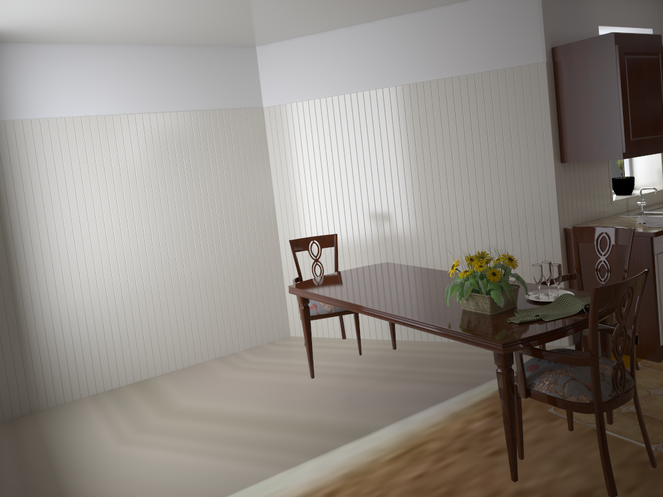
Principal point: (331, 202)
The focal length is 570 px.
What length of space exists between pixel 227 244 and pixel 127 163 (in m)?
0.99

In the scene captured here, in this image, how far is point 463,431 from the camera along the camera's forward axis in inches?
116

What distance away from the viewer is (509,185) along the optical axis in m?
4.00

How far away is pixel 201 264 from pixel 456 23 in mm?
2612

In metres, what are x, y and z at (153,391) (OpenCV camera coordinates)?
(-1.24, 1.31, 3.98)

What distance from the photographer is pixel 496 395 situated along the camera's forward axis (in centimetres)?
332

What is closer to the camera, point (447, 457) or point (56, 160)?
point (447, 457)

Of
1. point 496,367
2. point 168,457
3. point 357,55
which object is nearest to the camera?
point 168,457

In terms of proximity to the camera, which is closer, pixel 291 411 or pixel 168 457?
pixel 168 457

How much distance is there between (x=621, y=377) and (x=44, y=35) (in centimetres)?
370

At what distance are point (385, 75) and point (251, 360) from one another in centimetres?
239

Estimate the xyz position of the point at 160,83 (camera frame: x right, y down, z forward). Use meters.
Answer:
(-1.28, -0.90, 4.29)

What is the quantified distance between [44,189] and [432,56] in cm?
285

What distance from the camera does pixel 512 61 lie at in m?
3.90

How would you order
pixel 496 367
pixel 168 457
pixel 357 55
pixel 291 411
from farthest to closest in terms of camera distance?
1. pixel 357 55
2. pixel 496 367
3. pixel 291 411
4. pixel 168 457

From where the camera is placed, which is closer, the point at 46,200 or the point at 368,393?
the point at 368,393

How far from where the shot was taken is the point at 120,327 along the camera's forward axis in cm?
413

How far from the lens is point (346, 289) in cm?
306

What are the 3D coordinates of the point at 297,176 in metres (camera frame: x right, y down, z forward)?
(-0.28, -0.22, 4.69)

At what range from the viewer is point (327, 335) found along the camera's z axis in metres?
4.74

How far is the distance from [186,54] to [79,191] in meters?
1.31

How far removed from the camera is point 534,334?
2.04 meters

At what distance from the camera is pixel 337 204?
4.56 m
